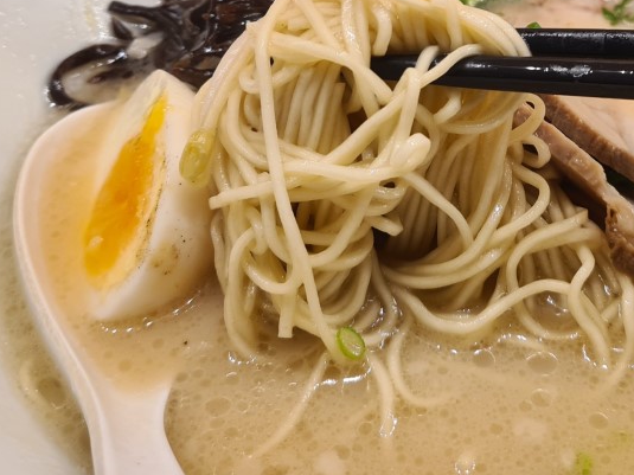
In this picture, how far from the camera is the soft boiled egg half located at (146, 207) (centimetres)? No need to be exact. 22 cm
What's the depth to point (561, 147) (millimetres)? 227 mm
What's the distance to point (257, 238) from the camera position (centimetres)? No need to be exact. 21 cm
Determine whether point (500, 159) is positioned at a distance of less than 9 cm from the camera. no
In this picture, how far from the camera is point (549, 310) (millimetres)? 225 mm
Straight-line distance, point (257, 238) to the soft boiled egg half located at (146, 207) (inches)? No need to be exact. 1 in
